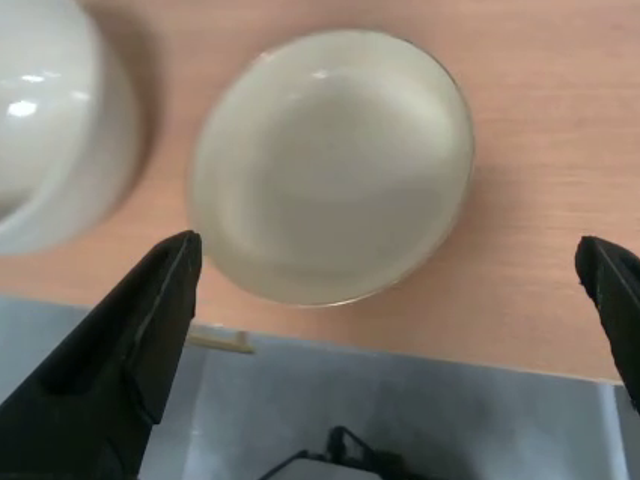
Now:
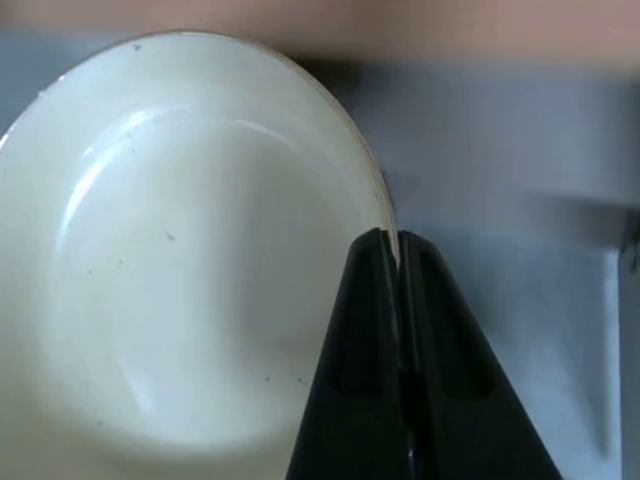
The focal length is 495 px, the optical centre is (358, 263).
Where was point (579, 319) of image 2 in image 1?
[588, 449]
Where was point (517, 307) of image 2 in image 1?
[523, 438]
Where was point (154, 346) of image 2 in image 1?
out of view
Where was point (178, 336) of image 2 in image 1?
out of view
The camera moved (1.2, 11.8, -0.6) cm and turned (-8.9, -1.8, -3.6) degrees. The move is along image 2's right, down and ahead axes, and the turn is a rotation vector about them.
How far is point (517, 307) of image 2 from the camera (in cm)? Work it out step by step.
In image 1: (523, 438)
Lens distortion: small
With the camera's turn undone = (523, 438) rotated by (8.9, 1.8, 3.6) degrees = (524, 367)
Parallax in y = 367 − 307 = 60 px
Pixels from centre = 367 − 263 = 104 px
Depth = (focal length × move down − pixels from centre × move ahead) / parallax = (495 × 11.8 − 104 × (-0.6)) / 60 = (5841 − (-62.4)) / 60 = 5903.4 / 60 = 98.4 cm
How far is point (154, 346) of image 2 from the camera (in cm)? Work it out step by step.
In image 1: out of view, so can't triangulate
Estimated depth ≈ 17.0 cm
